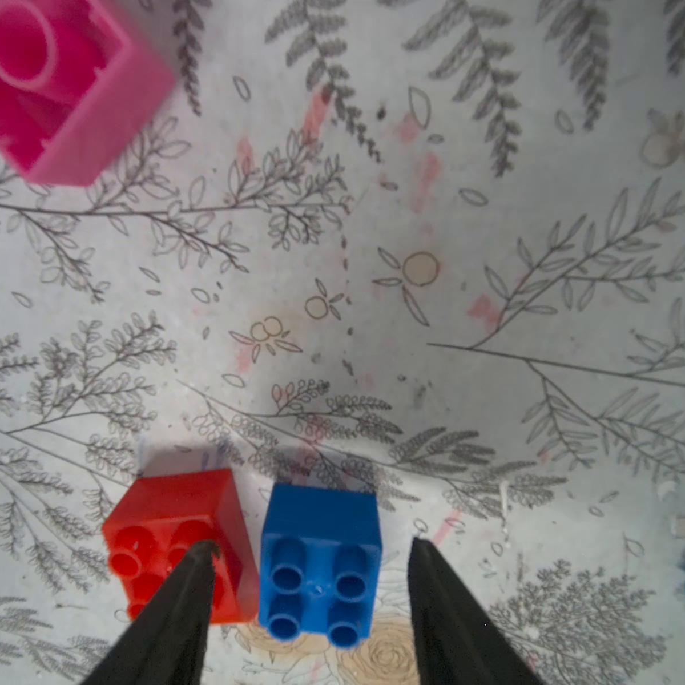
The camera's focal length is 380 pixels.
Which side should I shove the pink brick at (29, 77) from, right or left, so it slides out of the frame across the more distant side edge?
left
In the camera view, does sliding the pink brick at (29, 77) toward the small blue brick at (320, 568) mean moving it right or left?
right
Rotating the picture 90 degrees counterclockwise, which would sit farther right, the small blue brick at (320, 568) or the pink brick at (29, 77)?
the small blue brick
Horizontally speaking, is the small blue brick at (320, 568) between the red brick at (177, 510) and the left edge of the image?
no
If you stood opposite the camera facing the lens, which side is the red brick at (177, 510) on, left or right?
right
